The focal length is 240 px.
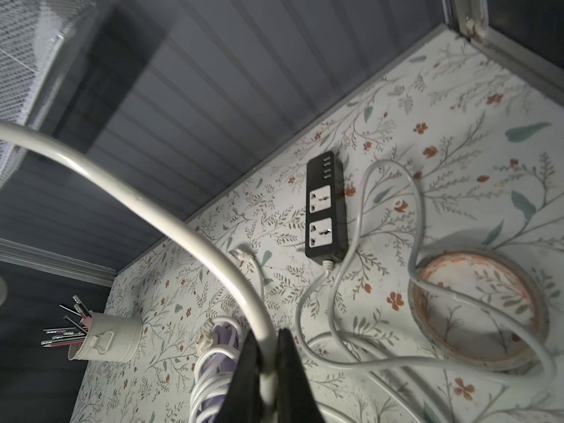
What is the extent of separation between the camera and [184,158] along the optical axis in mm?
539

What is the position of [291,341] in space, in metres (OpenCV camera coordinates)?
(0.003, 0.043, 0.085)

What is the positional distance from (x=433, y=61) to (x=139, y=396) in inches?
30.10

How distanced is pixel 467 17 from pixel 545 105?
0.20 metres

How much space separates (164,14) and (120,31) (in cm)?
7.6

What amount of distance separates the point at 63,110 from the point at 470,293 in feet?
2.18

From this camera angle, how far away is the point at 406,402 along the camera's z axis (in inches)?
8.67

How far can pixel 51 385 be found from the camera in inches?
26.30

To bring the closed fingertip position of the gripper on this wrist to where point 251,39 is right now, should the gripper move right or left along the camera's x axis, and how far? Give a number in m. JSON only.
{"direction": "left", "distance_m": 0.047}

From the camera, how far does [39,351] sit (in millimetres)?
675

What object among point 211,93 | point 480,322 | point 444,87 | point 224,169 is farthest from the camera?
point 224,169

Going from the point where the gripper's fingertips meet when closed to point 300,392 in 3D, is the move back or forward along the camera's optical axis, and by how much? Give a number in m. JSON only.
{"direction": "back", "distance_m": 0.030}

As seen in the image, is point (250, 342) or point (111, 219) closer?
point (250, 342)

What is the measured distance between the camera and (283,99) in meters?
0.46

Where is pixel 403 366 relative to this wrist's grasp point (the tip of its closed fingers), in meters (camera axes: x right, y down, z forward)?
(0.119, 0.089, 0.138)

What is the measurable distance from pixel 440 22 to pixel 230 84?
36.3cm

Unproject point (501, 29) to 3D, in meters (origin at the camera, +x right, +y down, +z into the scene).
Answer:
(0.300, -0.233, 0.334)

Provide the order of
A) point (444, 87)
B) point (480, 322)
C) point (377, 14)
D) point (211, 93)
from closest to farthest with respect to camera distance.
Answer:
point (480, 322)
point (444, 87)
point (377, 14)
point (211, 93)

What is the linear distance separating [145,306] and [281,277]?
1.487ft

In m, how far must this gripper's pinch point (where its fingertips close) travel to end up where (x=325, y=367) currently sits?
0.22

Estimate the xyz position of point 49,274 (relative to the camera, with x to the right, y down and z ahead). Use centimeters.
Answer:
(-78.6, 19.6, 76.8)

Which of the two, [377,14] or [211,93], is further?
[211,93]

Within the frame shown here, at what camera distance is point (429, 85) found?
0.34 metres

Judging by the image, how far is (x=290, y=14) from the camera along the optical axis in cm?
36.0

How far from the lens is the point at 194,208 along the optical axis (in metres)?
0.68

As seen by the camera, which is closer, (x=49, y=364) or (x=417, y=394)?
(x=417, y=394)

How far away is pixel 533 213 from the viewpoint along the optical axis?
22.1 cm
